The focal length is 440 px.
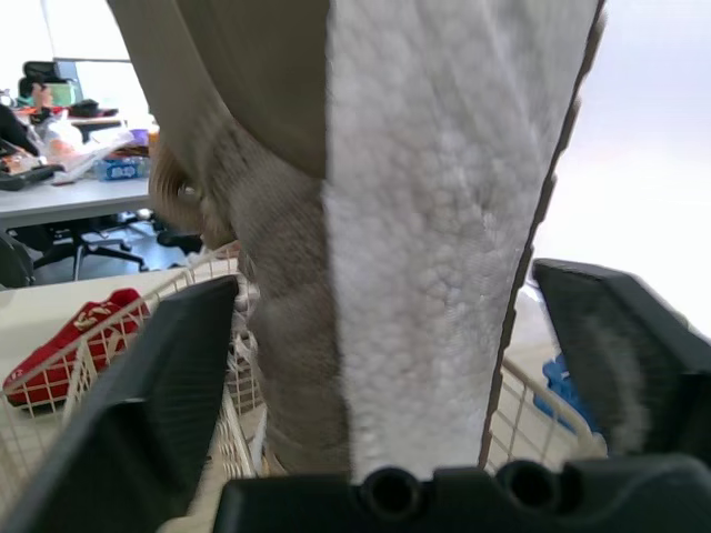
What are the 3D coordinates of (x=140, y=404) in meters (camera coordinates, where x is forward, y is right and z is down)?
(0.062, -0.031, 0.020)

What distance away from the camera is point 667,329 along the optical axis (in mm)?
67

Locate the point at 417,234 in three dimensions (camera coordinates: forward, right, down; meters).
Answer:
(0.078, 0.011, -0.006)

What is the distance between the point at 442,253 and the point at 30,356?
1.676 feet

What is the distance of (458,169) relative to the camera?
76 millimetres

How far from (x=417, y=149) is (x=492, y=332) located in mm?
47

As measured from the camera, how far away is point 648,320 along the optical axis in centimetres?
6.8

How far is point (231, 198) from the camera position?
0.088 meters

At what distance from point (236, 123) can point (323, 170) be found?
0.067 feet

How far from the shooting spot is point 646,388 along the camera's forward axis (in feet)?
0.219

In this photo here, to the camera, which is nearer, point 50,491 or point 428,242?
point 50,491

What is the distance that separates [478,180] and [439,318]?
2.6cm

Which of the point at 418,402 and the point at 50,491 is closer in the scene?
the point at 50,491

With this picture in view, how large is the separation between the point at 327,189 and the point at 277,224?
0.046ft

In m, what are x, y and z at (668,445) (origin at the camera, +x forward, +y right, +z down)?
(0.064, 0.047, 0.027)

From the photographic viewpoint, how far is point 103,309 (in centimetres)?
47.0

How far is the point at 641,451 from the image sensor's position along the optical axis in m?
0.067

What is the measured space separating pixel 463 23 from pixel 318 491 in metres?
0.076

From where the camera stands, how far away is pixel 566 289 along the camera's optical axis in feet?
0.283

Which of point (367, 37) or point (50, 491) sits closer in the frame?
point (50, 491)

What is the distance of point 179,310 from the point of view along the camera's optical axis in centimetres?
7.8
